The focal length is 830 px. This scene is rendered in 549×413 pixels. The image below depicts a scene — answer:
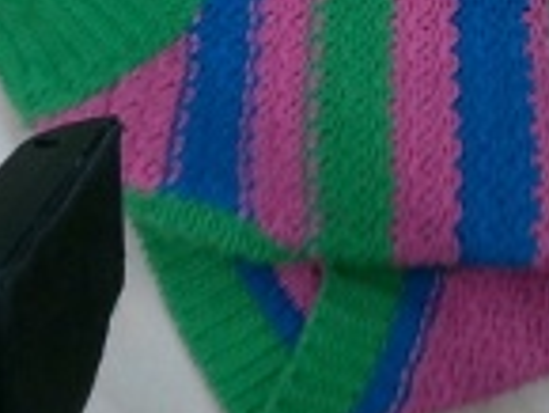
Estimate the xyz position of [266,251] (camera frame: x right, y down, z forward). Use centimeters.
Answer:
(-0.1, 0.9, 17.4)

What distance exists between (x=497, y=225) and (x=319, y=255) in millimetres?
37

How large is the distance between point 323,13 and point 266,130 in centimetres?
2.8

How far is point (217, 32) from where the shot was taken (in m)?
0.177

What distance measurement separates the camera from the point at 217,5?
17.8 cm

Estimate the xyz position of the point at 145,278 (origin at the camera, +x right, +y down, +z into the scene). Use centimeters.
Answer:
(-2.9, 1.6, 19.0)

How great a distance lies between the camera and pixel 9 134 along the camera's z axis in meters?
0.197

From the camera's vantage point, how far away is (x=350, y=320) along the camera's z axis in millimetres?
175

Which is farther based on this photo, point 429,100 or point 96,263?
point 429,100

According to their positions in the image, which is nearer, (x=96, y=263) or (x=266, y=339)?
(x=96, y=263)

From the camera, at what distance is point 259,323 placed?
18.0cm

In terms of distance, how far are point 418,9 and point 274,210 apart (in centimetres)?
5.2

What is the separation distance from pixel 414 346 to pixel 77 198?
107 millimetres

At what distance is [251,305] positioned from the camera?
181mm

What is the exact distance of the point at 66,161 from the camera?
9.0cm

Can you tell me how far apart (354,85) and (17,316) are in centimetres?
11.3

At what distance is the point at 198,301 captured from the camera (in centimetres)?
18.3

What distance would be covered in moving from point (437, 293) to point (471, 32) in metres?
0.055

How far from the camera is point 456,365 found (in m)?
0.174

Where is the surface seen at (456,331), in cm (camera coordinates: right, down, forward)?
(3.8, 2.6, 17.4)
